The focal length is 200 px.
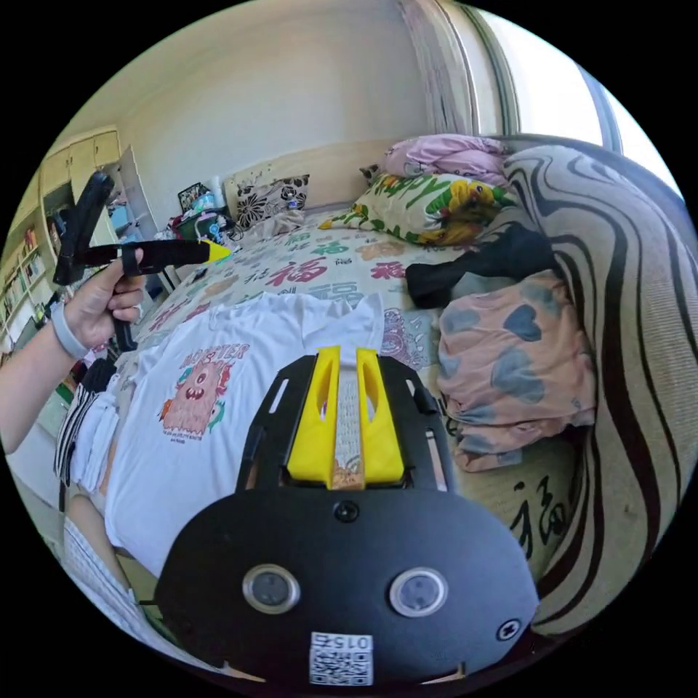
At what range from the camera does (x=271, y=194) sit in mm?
1220

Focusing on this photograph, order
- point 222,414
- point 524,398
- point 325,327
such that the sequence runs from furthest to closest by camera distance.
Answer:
point 325,327 → point 222,414 → point 524,398

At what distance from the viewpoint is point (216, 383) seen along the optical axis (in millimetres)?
345

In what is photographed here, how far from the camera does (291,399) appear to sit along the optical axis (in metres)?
0.084

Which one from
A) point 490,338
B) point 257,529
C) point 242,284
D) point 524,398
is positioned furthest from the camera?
point 242,284

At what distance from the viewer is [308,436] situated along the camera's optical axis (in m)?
0.070

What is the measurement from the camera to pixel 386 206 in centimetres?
77.0

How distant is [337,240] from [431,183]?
0.456 meters

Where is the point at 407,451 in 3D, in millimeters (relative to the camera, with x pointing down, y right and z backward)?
(33, 20, -64)

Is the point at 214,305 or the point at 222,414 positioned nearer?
the point at 222,414

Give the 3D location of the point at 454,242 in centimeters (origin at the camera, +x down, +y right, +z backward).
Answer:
(-42.1, 38.8, -63.9)

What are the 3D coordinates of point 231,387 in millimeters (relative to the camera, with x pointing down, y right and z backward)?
(57, -215, -333)

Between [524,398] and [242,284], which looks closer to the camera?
[524,398]

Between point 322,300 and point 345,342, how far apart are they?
15.7cm

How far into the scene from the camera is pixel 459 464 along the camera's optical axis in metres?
0.210

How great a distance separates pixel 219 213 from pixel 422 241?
5.997ft

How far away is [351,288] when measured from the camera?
1.633 ft

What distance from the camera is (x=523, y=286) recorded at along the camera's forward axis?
0.738 ft

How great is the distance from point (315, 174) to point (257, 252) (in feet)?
3.470

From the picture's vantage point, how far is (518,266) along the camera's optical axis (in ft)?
0.983

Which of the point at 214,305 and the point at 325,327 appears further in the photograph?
the point at 214,305

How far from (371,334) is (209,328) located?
17.30 inches

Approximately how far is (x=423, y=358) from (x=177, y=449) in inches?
18.01
